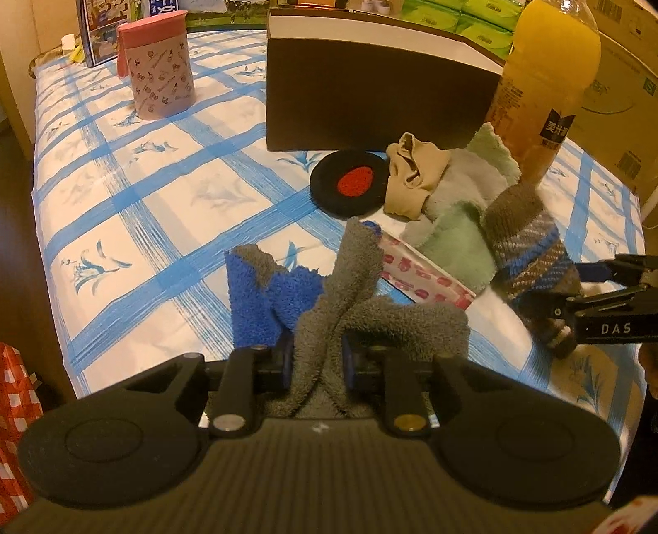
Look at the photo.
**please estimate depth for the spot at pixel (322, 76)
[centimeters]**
23.3 centimeters

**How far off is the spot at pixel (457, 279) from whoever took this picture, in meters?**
0.212 meters

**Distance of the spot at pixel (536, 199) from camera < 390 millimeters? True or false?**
true

